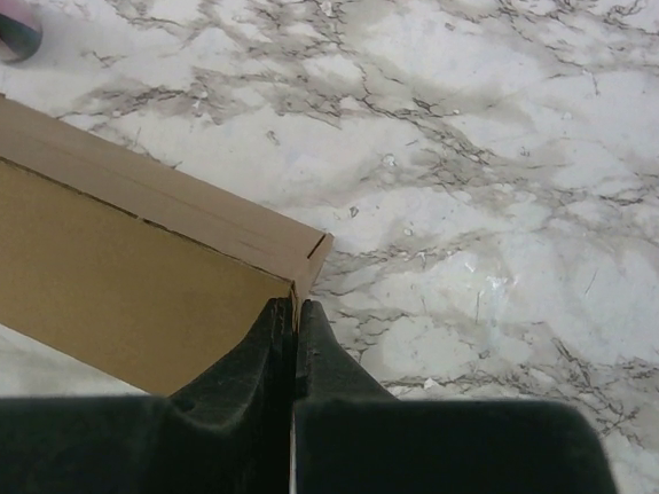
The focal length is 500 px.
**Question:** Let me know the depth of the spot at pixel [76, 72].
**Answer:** Roughly 14.2 inches.

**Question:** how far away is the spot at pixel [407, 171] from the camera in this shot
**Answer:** Roughly 14.2 inches.

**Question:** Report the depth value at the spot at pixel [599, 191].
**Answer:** Roughly 14.2 inches.

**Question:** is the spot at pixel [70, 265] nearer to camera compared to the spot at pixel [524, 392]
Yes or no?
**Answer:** Yes.

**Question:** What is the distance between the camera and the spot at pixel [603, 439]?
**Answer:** Roughly 14.0 inches.

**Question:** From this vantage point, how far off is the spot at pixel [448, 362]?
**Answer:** Roughly 14.0 inches.

